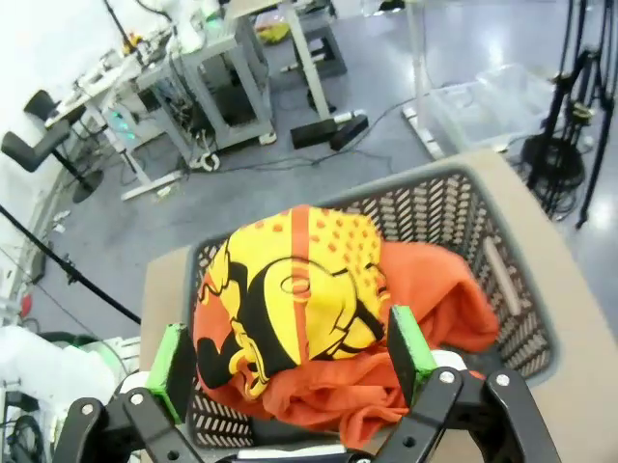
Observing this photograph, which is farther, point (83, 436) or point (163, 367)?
point (163, 367)

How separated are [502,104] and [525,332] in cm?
192.0

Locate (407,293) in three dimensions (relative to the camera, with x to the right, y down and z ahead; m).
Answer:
(0.077, 0.042, 0.269)

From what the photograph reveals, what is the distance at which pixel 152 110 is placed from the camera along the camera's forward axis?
5.824 ft

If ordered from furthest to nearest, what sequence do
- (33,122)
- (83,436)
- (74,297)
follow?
(33,122) > (74,297) > (83,436)

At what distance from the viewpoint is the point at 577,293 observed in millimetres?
331

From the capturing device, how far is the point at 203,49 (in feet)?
5.046

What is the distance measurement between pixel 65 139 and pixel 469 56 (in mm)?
3158

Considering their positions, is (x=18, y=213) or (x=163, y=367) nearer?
(x=163, y=367)

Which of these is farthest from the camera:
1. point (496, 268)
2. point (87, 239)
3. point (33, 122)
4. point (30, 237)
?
point (33, 122)

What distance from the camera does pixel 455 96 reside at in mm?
1821

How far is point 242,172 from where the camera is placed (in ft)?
6.663

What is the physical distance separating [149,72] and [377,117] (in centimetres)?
134.3

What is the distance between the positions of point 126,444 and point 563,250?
1.554 ft

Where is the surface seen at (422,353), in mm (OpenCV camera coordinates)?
(36, 37, 106)

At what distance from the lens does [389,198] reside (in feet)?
1.144

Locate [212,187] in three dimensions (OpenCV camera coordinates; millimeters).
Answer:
(-579, -313, 2027)

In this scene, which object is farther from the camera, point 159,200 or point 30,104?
point 30,104

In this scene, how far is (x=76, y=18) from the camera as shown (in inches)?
73.49

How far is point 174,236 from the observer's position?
1871mm

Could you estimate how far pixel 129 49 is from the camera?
5.731ft

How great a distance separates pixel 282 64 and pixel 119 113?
1.420 metres

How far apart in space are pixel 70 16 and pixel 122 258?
6.595 ft
